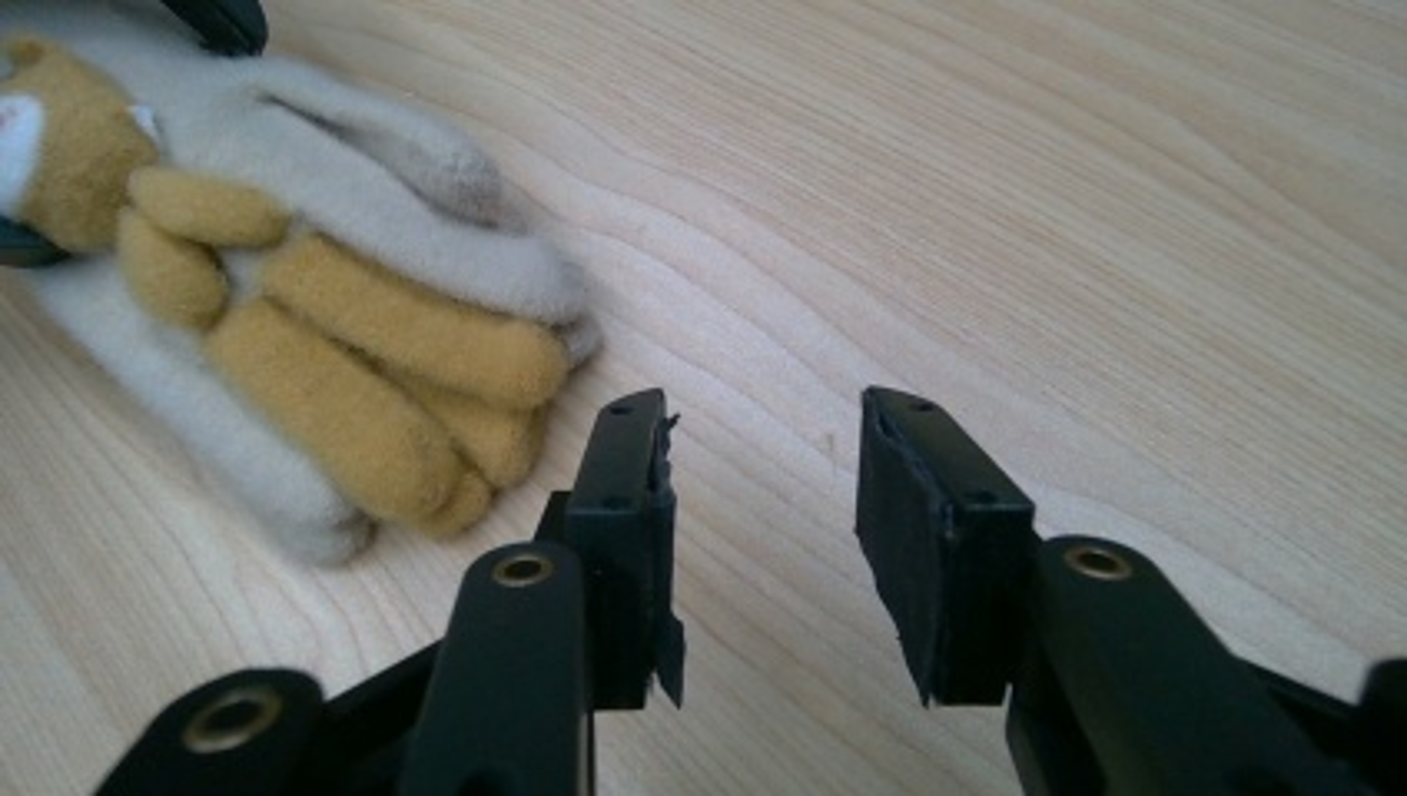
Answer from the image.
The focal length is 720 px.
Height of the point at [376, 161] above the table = 3.0 centimeters
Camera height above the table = 14.9 centimeters
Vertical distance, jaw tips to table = 4.5 centimeters
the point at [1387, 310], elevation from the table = 0.0 centimeters
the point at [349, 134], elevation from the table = 3.2 centimeters
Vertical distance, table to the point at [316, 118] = 3.5 centimeters
